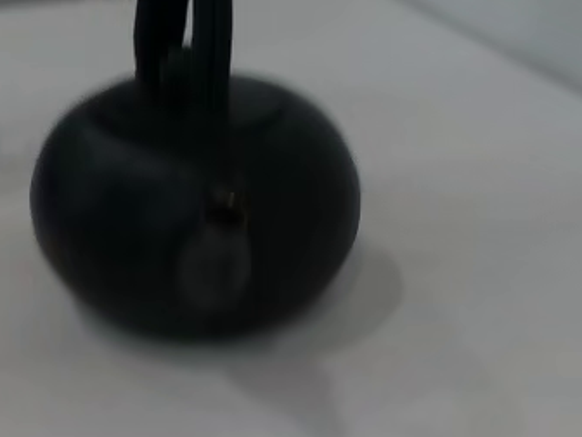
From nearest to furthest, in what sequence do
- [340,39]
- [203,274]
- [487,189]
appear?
1. [203,274]
2. [487,189]
3. [340,39]

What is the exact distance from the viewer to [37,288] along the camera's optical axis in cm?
44.2

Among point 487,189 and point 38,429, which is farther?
point 487,189

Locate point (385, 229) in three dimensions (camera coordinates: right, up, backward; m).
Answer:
(0.043, -0.005, -0.479)

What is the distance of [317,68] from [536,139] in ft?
0.551

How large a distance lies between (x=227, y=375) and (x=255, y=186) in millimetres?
72

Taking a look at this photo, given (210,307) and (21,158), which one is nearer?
(210,307)

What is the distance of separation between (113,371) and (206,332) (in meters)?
0.037

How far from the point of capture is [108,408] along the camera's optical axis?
36.7 cm

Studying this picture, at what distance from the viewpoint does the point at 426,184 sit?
0.518 m

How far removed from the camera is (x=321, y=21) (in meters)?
0.768

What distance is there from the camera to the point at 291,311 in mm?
396

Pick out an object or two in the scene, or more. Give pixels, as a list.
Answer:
- teapot [193, 205]

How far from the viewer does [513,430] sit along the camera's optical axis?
348 millimetres

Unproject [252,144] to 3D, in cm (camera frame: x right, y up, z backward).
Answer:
(-1.4, 2.6, -37.0)

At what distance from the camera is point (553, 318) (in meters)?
0.409

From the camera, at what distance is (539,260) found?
44.8 cm

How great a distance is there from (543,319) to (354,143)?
0.190 m
